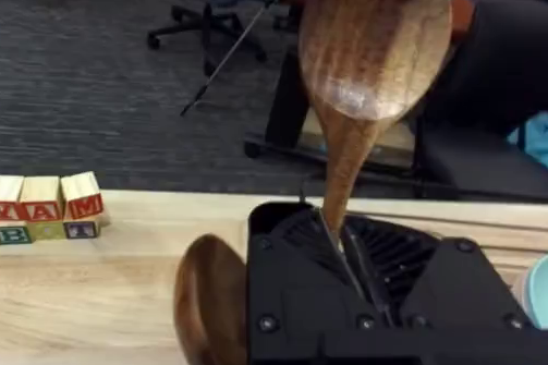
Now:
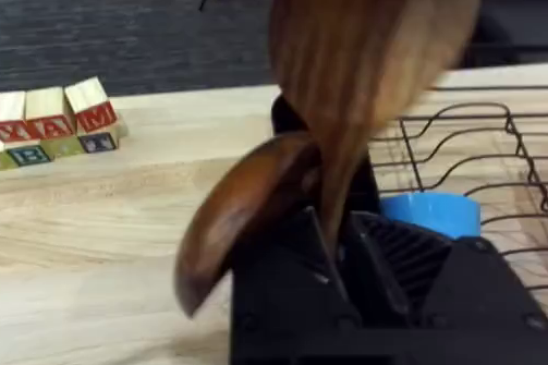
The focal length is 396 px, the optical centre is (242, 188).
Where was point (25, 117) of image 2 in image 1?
[19, 199]
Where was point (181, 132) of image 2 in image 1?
[160, 228]
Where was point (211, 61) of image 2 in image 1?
[186, 162]
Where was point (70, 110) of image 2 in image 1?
[62, 198]
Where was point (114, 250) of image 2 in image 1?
[80, 337]
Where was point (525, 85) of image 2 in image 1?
[460, 218]
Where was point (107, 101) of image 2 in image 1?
[98, 194]
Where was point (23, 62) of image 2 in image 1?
[1, 141]
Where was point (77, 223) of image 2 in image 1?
[47, 307]
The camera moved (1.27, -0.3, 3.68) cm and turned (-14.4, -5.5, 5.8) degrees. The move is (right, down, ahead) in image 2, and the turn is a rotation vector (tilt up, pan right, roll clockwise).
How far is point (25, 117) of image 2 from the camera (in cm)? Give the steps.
In image 1: (19, 199)
Lens distortion: small
Without the rotation = (19, 199) rotated by (14.4, 5.5, -5.8) degrees = (61, 120)
Disparity in x = 61 - 25 = 36 px
Pixels from centre = 61 - 242 = -181 px
Depth = (focal length * move right - pixels from centre * move ahead) / disparity = (396 * 1.27 - (-181) * 3.68) / 36 = (502.92 - (-666.08)) / 36 = 1169 / 36 = 32.5 cm
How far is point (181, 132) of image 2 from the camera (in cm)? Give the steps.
In image 1: (160, 228)
Lens distortion: small
Without the rotation = (160, 228) rotated by (14.4, 5.5, -5.8) degrees = (198, 134)
Disparity in x = 198 - 181 = 17 px
Pixels from centre = 198 - 242 = -44 px
Depth = (focal length * move right - pixels from centre * move ahead) / disparity = (396 * 1.27 - (-44) * 3.68) / 17 = (502.92 - (-161.92)) / 17 = 664.84 / 17 = 39.1 cm
